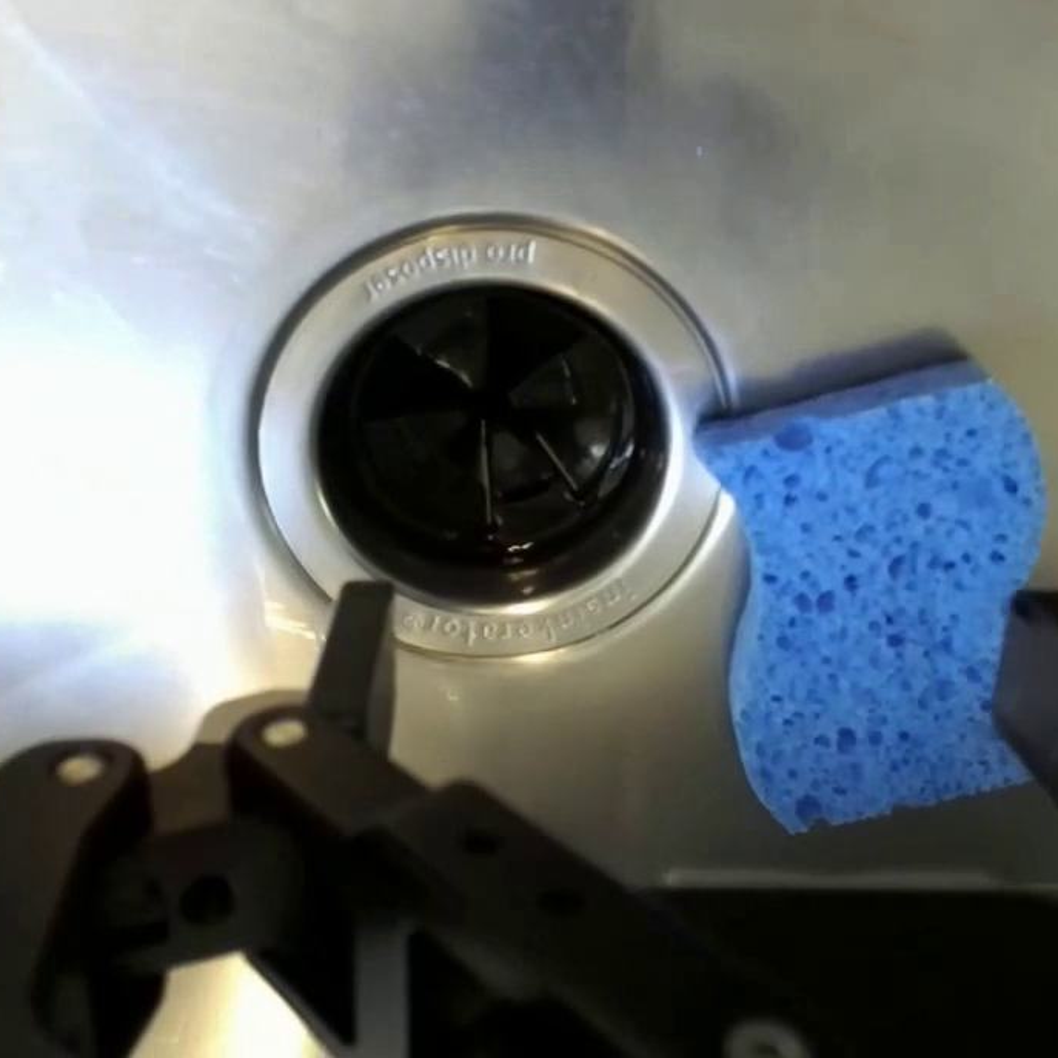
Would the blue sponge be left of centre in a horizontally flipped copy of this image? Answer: Yes.
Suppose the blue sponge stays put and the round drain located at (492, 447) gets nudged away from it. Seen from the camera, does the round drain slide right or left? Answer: Left.
